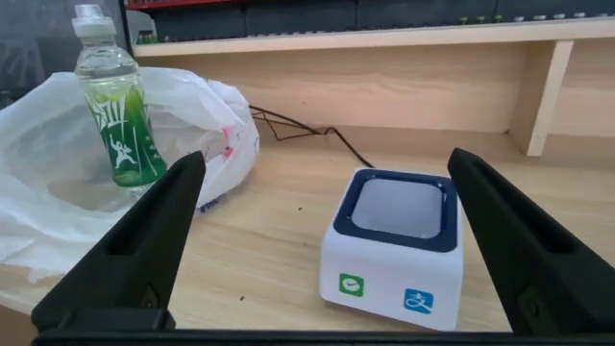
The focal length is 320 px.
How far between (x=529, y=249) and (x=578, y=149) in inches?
21.12

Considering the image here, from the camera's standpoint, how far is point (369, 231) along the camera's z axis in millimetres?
232

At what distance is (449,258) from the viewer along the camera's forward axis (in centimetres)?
20.2

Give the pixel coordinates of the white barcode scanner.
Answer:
(394,250)

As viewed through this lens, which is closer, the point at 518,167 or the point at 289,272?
the point at 289,272

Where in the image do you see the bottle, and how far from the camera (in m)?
(115, 106), 0.379 m

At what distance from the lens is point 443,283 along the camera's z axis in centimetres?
20.3

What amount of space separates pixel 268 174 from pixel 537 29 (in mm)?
402

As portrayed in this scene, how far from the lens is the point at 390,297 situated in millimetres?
220

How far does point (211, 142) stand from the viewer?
0.519 meters

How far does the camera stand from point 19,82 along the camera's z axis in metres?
0.612

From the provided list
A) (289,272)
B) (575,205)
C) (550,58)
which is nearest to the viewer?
(289,272)

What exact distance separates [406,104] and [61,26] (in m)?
0.663

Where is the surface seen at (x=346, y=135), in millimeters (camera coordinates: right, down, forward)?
(73, -72, 586)

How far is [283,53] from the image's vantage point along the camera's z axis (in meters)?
0.601

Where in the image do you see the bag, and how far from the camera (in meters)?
[58, 211], 0.341 meters

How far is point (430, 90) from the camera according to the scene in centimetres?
56.3

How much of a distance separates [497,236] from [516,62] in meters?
0.531

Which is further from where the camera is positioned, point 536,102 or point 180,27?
point 180,27

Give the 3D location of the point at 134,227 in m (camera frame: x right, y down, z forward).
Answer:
(-0.045, 0.014, 0.082)
